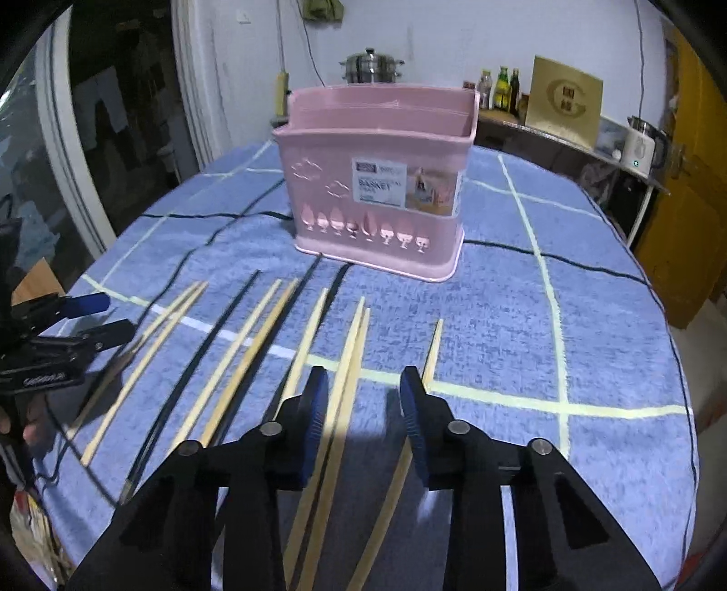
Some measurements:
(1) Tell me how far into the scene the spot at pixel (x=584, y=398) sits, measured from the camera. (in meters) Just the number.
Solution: 0.129
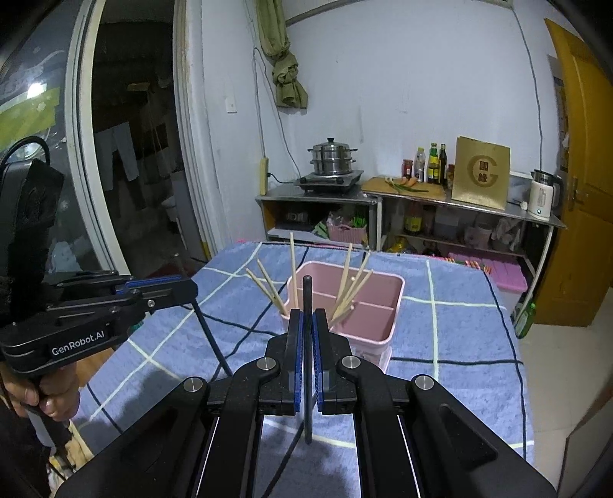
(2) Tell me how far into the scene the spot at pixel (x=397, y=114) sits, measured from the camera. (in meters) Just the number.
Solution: 1.234
